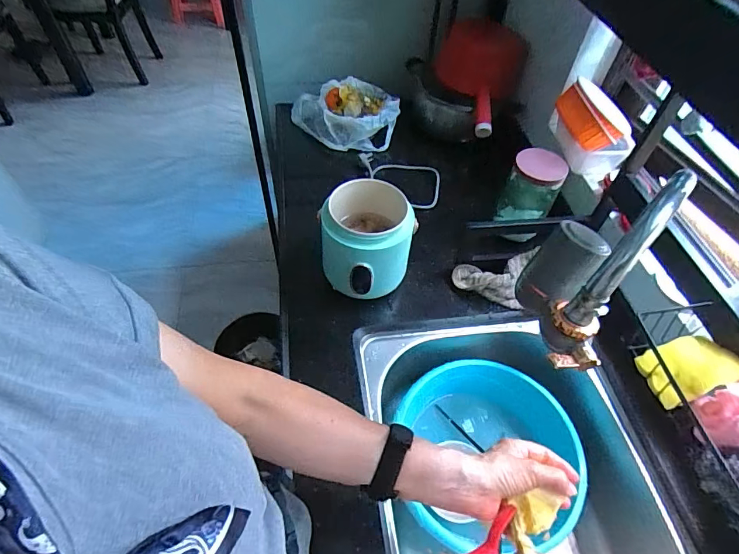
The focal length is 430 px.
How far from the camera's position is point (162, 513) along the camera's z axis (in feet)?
0.67

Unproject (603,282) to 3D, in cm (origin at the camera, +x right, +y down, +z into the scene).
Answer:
(23.3, 0.5, 41.9)

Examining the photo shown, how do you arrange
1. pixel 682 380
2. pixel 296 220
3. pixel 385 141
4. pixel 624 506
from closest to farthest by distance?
pixel 682 380 < pixel 624 506 < pixel 385 141 < pixel 296 220

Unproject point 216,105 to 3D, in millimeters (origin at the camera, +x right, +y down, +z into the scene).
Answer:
(-885, -996, 2475)

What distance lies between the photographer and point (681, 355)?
1.706 feet

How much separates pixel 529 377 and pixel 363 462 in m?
0.49

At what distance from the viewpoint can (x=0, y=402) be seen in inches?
6.76

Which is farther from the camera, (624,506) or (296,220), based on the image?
(296,220)

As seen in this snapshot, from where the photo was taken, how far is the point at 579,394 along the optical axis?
751 millimetres

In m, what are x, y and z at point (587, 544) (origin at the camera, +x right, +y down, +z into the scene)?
(0.376, 0.459, 0.724)

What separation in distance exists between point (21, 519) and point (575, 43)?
100.5 cm

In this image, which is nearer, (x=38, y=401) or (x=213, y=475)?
(x=38, y=401)

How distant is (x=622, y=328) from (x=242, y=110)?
2257 mm

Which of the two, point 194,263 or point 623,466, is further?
point 194,263

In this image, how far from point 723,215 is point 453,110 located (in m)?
0.58

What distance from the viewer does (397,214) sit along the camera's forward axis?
2.460 ft

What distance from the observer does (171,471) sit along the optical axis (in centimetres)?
21.5

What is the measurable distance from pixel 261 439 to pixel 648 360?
0.48 metres

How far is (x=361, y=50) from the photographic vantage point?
4.248 ft

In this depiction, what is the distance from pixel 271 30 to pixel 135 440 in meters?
1.30

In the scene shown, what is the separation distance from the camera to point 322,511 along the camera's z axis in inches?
22.55

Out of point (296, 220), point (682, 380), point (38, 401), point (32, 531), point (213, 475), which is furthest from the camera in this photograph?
point (296, 220)

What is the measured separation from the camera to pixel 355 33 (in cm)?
123.1
